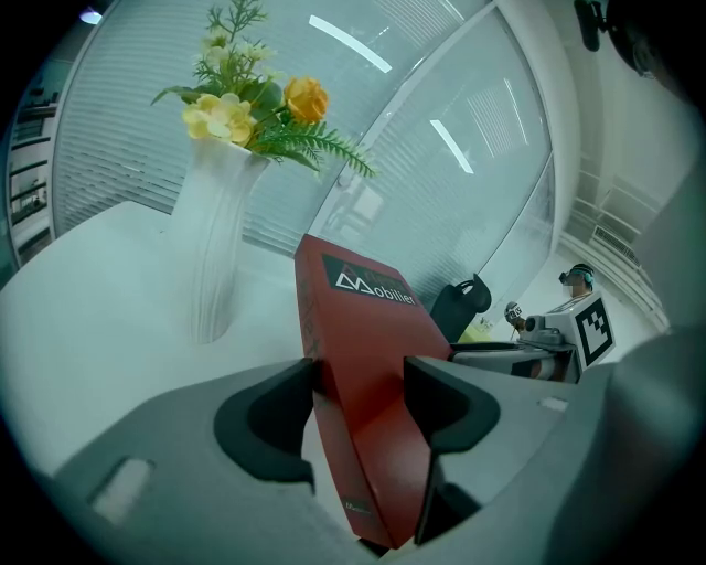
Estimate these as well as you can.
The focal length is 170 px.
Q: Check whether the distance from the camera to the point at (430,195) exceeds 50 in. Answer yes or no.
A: no
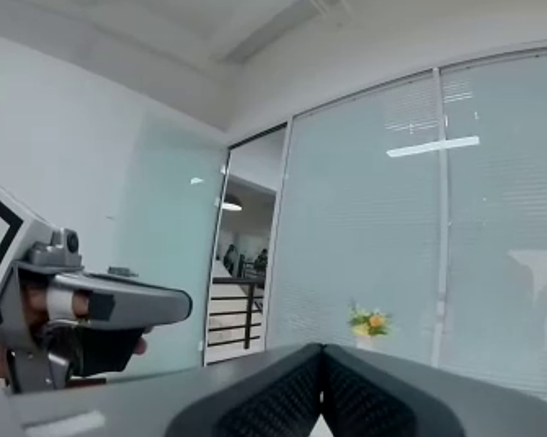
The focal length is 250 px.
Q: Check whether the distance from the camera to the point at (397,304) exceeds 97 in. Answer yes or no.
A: no
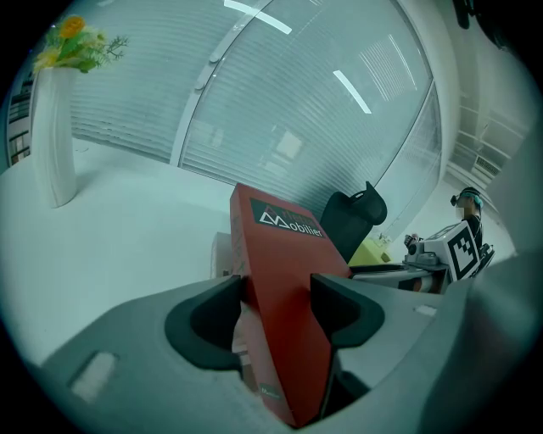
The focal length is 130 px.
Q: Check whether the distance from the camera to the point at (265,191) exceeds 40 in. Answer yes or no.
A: no
